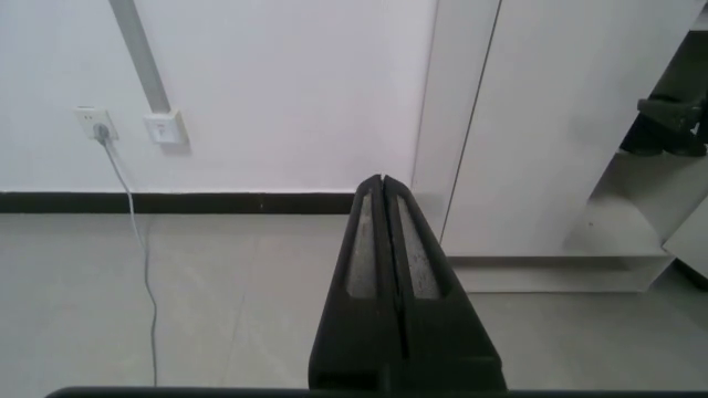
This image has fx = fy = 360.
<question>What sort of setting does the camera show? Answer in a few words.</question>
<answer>Indoors, in a room</answer>
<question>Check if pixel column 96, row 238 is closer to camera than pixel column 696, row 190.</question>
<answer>No</answer>
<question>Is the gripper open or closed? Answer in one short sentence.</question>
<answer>The gripper is closed.</answer>
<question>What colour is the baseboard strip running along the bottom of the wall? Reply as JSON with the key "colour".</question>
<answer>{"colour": "black"}</answer>
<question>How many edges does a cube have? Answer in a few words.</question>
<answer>Twelve edges</answer>
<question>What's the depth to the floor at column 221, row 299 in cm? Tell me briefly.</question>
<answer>Close to 69.5 centimeters.</answer>
